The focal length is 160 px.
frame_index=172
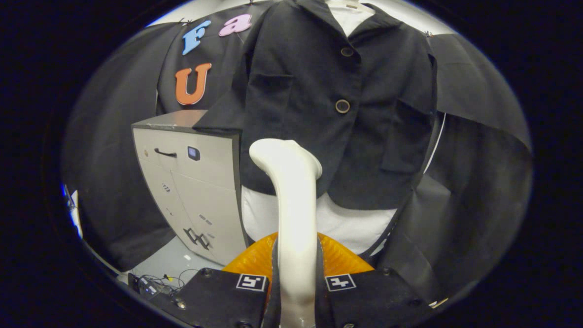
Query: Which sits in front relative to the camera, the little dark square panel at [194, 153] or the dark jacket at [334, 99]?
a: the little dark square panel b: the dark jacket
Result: b
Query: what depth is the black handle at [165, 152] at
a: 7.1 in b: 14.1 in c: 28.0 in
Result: b
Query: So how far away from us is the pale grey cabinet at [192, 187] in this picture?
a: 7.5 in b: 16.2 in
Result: b
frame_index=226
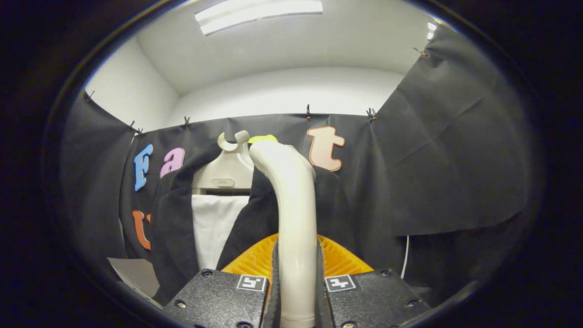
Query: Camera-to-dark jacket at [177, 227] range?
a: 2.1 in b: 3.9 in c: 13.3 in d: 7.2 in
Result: d
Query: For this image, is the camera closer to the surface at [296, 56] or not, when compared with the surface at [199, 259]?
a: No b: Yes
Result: a
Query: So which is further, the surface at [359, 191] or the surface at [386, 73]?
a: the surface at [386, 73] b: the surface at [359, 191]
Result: a
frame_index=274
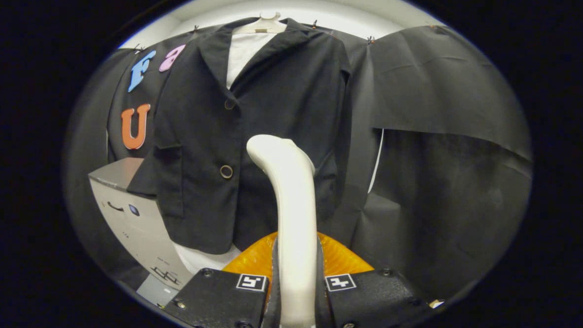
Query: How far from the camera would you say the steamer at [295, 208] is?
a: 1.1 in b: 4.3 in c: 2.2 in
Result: b
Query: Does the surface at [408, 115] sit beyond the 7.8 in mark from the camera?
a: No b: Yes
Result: b
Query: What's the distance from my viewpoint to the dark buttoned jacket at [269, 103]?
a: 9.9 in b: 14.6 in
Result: a
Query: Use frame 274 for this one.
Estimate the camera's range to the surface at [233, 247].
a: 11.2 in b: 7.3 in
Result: a
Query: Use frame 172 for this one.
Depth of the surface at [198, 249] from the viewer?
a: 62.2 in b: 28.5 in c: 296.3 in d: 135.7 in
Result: b
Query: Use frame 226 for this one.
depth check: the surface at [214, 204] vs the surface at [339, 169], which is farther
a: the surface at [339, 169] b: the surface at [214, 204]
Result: a
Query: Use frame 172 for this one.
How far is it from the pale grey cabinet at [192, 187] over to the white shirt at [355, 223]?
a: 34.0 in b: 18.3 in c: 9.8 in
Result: b
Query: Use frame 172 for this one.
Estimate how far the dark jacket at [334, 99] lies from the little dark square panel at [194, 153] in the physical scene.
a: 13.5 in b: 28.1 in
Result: a
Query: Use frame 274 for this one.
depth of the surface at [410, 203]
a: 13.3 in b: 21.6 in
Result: b
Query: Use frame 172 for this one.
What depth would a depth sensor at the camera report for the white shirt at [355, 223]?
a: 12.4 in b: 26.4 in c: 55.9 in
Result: a
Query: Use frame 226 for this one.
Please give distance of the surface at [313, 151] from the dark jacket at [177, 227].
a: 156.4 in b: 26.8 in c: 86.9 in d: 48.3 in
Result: b
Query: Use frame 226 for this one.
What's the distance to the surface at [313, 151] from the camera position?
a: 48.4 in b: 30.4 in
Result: b
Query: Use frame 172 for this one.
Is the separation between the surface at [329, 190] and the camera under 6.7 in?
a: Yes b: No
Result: b
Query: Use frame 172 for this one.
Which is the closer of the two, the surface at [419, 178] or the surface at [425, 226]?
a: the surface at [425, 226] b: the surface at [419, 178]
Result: a
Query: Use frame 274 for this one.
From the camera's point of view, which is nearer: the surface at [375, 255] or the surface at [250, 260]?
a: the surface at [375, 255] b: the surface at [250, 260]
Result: b
